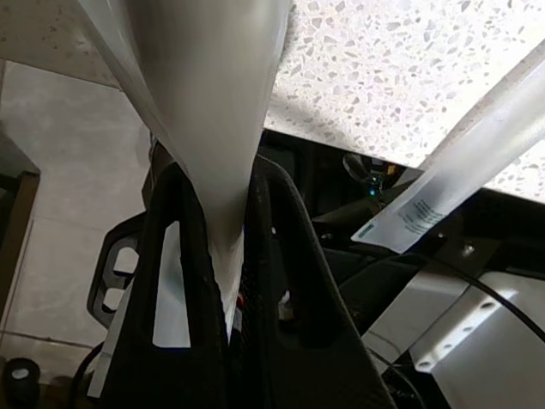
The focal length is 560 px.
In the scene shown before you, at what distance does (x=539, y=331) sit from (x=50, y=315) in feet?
4.234

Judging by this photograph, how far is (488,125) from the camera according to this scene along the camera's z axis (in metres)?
0.261

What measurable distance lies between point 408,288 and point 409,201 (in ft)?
0.622

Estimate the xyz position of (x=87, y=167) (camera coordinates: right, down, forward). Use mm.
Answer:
(-395, -79, 1147)

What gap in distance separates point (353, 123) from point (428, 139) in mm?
38

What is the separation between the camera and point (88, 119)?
3.499ft

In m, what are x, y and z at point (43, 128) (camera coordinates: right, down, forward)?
(-0.456, -0.153, 1.058)

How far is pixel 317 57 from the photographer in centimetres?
23.5

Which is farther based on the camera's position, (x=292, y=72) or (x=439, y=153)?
(x=439, y=153)

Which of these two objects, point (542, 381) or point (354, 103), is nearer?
point (354, 103)

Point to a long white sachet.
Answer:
[191, 15]

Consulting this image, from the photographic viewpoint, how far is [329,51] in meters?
0.234

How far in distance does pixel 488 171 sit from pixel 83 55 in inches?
7.37

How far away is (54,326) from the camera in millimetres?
1468

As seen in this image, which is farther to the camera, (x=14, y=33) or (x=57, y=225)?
(x=57, y=225)

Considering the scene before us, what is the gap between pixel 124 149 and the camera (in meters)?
1.139

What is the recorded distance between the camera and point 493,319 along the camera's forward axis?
50.1 centimetres

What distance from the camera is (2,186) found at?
1.109 m
